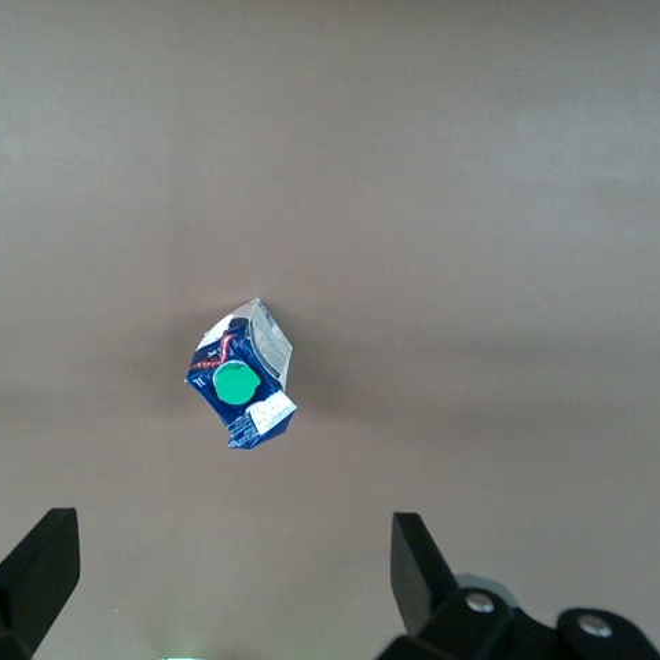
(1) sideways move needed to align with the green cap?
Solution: Left by 0.016 metres.
